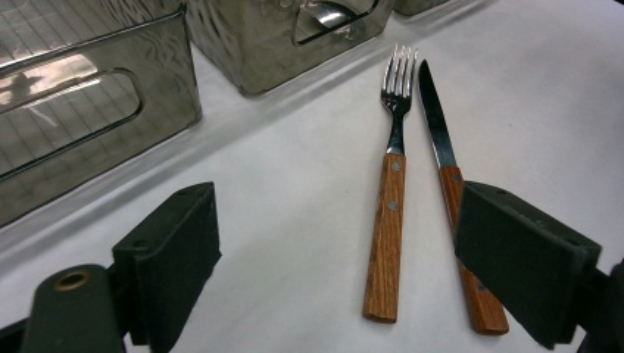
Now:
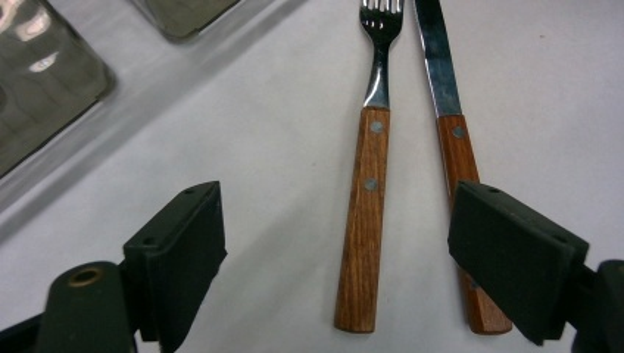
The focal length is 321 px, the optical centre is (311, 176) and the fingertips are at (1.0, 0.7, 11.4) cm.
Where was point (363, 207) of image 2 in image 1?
[387, 221]
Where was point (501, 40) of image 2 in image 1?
[481, 123]
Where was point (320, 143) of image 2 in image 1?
[351, 177]
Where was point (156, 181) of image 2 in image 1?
[224, 189]
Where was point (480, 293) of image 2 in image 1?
[485, 296]
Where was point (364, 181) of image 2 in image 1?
[387, 203]
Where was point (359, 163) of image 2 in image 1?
[384, 190]
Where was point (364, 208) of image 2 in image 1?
[388, 222]
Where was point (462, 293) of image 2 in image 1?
[466, 299]
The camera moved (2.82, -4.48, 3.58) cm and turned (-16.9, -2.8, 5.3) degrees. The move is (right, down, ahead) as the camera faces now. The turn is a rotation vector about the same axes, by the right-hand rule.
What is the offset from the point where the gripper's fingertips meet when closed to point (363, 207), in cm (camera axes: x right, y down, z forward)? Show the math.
Same point in image 1: (387, 221)
Lens distortion: small
With the camera's turn undone = (387, 221) rotated by (16.9, 2.8, -5.3) degrees = (404, 118)
Shift in y = 118 - 207 = -89 px
Pixels from centre = 118 - 176 = -58 px
Depth = (focal length * move down - pixels from centre * move ahead) / shift = (321 * (-4.48) - (-58) * 3.58) / (-89) = (-1438.08 - (-207.64)) / (-89) = -1230.44 / (-89) = 13.8 cm
Right of the camera = (x - centre x) * depth / focal length = (363 - 311) * 13.8 / 321 = 2.2 cm
Down from the camera = (y - centre y) * depth / focal length = (207 - 176) * 13.8 / 321 = 1.3 cm
Offset = (right, down, depth) - fingertips = (2.2, 1.3, 13.8) - (1.0, 0.7, 11.4) = (1.2, 0.6, 2.4) cm
Would closing now pinch that exact spot? no
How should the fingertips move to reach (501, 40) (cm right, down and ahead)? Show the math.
Same point in image 1: (481, 123)
Lens distortion: small
With the camera's turn undone = (481, 123) rotated by (16.9, 2.8, -5.3) degrees = (511, -5)
Shift in y = -5 - 40 = -45 px
Pixels from centre = -5 - 176 = -181 px
Depth = (focal length * move down - pixels from centre * move ahead) / shift = (321 * (-4.48) - (-181) * 3.58) / (-45) = (-1438.08 - (-647.98)) / (-45) = -790.1 / (-45) = 17.6 cm
Right of the camera ≈ 10.5 cm
Down from the camera ≈ -7.6 cm
Offset = (right, down, depth) - fingertips = (10.5, -7.6, 17.6) - (1.0, 0.7, 11.4) = (9.5, -8.3, 6.2) cm
Would closing now pinch that exact spot? no
